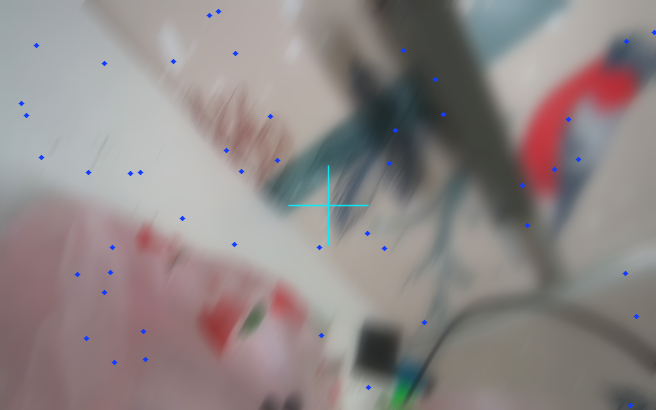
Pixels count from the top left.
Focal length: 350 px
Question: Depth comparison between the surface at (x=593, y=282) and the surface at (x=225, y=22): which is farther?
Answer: The surface at (x=593, y=282).

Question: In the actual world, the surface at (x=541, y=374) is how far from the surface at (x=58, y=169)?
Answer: 99.0 cm.

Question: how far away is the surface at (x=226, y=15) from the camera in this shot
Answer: 53.8 cm.

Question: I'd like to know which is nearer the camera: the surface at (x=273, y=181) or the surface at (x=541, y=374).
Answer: The surface at (x=273, y=181).

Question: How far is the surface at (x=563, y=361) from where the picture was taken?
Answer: 84.4 cm.

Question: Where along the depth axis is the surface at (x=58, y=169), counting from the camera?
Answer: 31.2 cm.

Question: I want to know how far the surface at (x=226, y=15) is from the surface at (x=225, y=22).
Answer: 1.0 cm.

